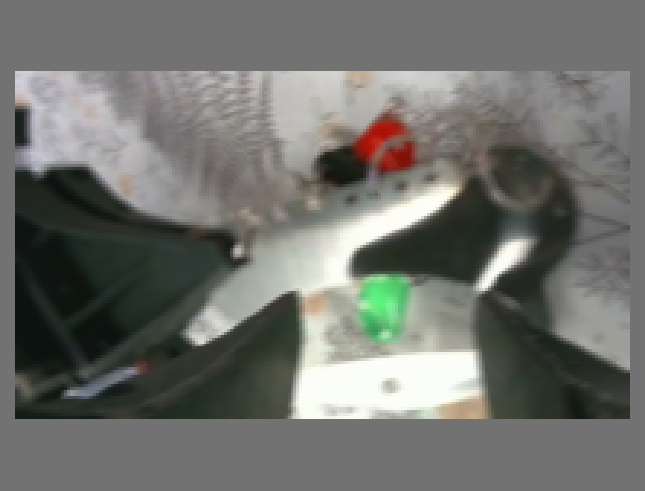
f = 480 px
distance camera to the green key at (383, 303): 0.198m.
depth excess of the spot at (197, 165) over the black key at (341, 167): 0.115m.
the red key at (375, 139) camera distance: 0.174m.
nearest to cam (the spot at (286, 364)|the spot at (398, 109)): The spot at (286, 364).
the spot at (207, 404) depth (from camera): 0.075m.
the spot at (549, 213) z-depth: 0.129m.
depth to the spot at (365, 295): 0.205m.
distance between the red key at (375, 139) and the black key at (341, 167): 0.017m.
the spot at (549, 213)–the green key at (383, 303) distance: 0.086m.
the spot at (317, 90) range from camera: 0.199m.
